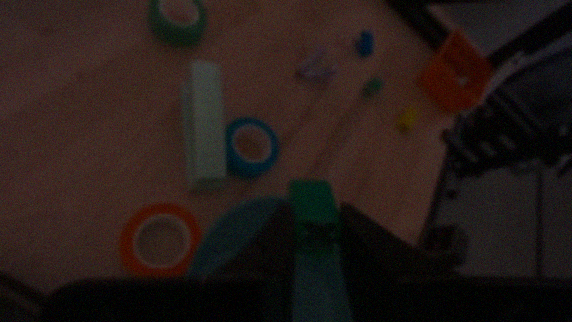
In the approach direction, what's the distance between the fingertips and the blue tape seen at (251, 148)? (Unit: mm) 210
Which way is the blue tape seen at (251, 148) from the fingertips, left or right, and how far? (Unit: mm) left by 52
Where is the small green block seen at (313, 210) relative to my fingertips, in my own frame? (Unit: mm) left by 1; up by 4; back by 4
